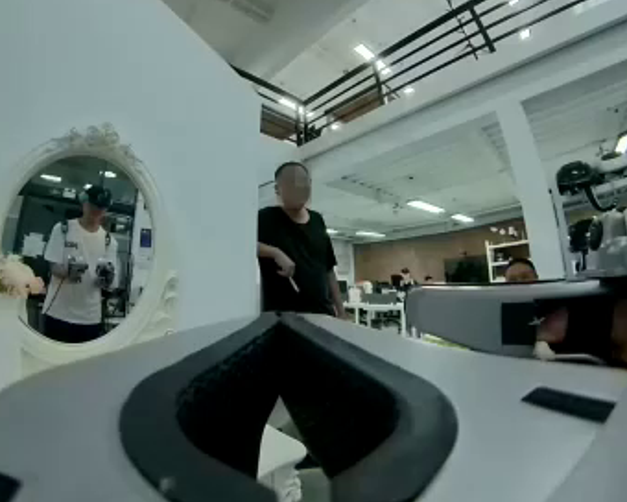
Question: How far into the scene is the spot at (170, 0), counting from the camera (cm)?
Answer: Measured from the camera, the spot at (170, 0) is 288.8 cm away.

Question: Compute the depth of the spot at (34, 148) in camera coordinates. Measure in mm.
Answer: The z-distance from the camera to the spot at (34, 148) is 500 mm.

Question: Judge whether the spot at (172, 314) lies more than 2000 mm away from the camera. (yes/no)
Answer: no

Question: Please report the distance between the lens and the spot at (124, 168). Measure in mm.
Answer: From the viewpoint of this photo, the spot at (124, 168) is 708 mm away.

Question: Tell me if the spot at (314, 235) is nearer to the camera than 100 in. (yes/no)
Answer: yes

